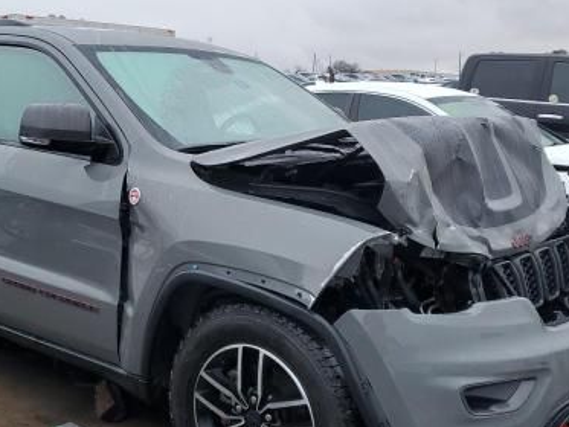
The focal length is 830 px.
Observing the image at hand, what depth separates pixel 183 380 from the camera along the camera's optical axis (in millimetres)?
3083

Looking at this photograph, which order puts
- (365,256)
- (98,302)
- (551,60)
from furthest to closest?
(551,60)
(98,302)
(365,256)

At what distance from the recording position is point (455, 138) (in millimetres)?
3292

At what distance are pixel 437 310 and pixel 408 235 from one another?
1.05 ft

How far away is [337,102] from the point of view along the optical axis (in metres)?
7.49

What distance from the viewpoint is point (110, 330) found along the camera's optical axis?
11.0ft

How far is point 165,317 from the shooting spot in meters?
3.24

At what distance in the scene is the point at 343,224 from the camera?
9.22ft

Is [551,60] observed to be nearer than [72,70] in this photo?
No

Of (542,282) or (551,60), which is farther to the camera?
(551,60)

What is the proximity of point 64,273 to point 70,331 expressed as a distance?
0.84 ft

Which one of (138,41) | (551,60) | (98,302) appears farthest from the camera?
(551,60)

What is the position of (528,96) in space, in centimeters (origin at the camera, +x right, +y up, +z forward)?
(270, 129, 961)

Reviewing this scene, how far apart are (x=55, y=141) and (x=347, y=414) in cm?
159

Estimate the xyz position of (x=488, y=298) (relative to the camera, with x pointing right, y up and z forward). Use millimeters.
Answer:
(715, -299, 2981)

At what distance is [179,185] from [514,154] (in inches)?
56.8

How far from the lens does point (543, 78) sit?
9.56 m

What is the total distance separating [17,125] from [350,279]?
1.91 m

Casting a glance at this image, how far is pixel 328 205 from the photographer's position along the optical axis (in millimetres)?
2981

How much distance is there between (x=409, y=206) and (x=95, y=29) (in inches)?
77.0

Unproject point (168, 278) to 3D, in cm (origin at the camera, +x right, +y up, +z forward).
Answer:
(-44, -24, 311)

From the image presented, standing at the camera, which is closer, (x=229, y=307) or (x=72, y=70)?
(x=229, y=307)

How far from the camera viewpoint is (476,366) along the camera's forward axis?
2.62 m
